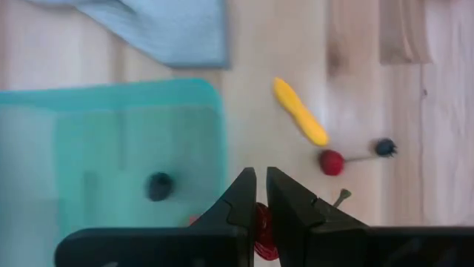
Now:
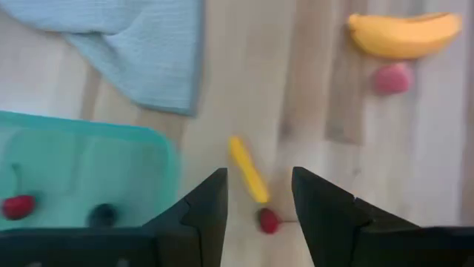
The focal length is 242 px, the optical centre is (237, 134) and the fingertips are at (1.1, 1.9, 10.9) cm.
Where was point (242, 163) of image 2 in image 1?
[290, 105]
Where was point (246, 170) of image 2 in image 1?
[296, 112]
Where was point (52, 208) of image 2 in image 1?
[108, 186]
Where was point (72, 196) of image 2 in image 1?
[124, 170]
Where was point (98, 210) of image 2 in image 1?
[153, 180]
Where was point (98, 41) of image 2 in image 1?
[114, 3]
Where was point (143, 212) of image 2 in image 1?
[196, 175]
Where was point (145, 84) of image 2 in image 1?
[171, 39]
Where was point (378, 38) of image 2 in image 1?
out of view
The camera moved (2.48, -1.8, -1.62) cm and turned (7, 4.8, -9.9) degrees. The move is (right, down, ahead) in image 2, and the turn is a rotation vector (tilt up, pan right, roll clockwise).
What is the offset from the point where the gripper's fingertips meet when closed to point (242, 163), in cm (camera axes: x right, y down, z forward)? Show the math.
Same point in image 1: (290, 105)
Lens distortion: small
Corrected for the turn = (290, 105) rotated by (-7, -4.8, 9.9) degrees = (271, 142)
Disparity in x = 271 − 242 = 29 px
Pixels from centre = 271 − 237 = 34 px
Depth = (focal length × move right − pixels from centre × move ahead) ÷ disparity = (242 × 2.48 − 34 × (-1.62)) ÷ 29 = (600.16 − (-55.08)) ÷ 29 = 655.24 ÷ 29 = 22.6 cm
Right of the camera = (x − centre x) × depth ÷ focal length = (242 − 237) × 22.6 ÷ 242 = 0.5 cm
Down from the camera = (y − centre y) × depth ÷ focal length = (163 − 134) × 22.6 ÷ 242 = 2.7 cm
From the fingertips = (right, down, depth) − fingertips = (0.5, 2.7, 22.6) − (1.1, 1.9, 10.9) = (-0.6, 0.8, 11.7) cm
Between the fingers? no
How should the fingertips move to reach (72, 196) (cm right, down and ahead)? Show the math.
Same point in image 1: (124, 170)
Lens distortion: small
Corrected for the turn = (124, 170) rotated by (-7, -4.8, 9.9) degrees = (88, 180)
Disparity in x = 88 − 72 = 16 px
Pixels from centre = 88 − 237 = -149 px
Depth = (focal length × move right − pixels from centre × move ahead) ÷ disparity = (242 × 2.48 − (-149) × (-1.62)) ÷ 16 = (600.16 − 241.38) ÷ 16 = 358.78 ÷ 16 = 22.4 cm
Right of the camera = (x − centre x) × depth ÷ focal length = (72 − 237) × 22.4 ÷ 242 = -15.3 cm
Down from the camera = (y − centre y) × depth ÷ focal length = (196 − 134) × 22.4 ÷ 242 = 5.7 cm
From the fingertips = (right, down, depth) − fingertips = (-15.3, 5.7, 22.4) − (1.1, 1.9, 10.9) = (-16.4, 3.8, 11.5) cm
Between the fingers? no
